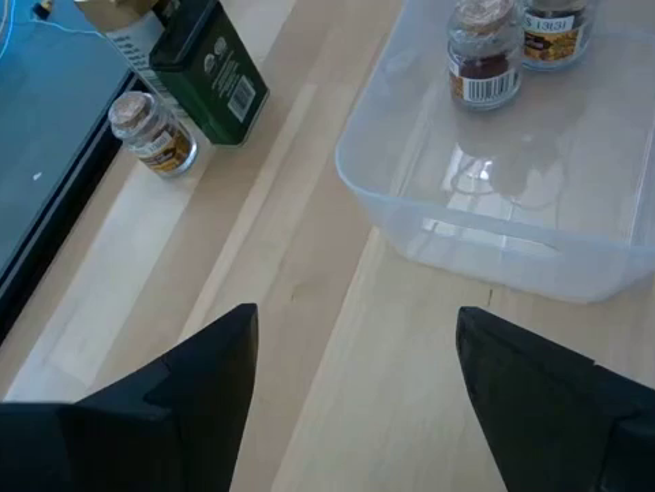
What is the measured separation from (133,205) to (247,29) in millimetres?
186

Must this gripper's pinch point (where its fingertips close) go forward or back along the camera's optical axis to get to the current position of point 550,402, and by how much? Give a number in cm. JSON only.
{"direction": "back", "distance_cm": 3.9}

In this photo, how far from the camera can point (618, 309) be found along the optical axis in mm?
215

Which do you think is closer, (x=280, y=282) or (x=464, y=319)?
(x=464, y=319)

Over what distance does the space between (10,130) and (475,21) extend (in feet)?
8.206

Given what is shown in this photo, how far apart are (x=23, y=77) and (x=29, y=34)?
0.380 metres

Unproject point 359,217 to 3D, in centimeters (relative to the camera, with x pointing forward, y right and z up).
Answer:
(27.6, 1.9, 1.7)

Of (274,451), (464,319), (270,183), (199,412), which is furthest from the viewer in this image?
(270,183)

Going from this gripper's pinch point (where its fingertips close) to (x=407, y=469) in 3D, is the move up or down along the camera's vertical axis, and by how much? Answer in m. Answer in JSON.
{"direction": "down", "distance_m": 0.087}

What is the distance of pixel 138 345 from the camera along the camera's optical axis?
0.284 m

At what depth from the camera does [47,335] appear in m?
0.310

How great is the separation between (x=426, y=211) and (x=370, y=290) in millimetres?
83

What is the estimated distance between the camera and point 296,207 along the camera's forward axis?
0.964 feet

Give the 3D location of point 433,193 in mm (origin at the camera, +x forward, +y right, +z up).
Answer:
(269, 63, 31)

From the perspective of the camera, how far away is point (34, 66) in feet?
7.475

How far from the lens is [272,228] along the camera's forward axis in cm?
29.2

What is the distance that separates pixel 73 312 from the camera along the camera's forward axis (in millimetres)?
311

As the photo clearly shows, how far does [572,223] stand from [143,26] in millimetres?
287

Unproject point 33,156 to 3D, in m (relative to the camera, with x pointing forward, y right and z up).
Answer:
(1.922, -1.329, 0.404)

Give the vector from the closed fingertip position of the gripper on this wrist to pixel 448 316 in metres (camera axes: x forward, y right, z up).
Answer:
(0.126, 0.059, -0.017)

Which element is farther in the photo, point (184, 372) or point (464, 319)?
point (464, 319)

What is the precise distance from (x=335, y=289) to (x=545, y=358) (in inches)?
7.37

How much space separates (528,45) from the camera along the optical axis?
265 millimetres

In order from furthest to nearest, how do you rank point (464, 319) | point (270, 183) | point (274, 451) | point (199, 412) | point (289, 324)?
1. point (270, 183)
2. point (289, 324)
3. point (274, 451)
4. point (464, 319)
5. point (199, 412)

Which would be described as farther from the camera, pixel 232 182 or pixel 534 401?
pixel 232 182

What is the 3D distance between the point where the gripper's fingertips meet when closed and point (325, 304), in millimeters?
150

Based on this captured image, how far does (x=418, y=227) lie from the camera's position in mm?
202
